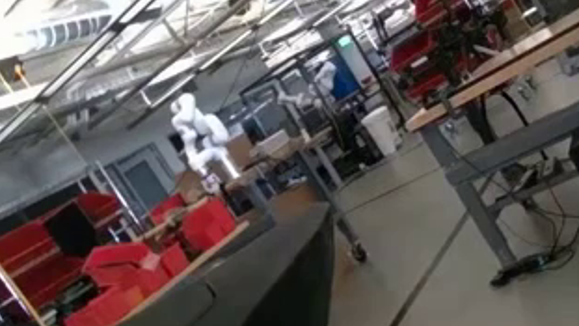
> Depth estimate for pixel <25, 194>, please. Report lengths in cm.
~499.6 cm
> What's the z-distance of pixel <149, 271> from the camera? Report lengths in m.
~2.815 m
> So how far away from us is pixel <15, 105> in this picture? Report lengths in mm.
~5098 mm
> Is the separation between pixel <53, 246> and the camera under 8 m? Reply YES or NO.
YES
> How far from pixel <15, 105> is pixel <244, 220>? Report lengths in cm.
~269.4 cm
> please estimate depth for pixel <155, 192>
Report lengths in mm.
~5224 mm
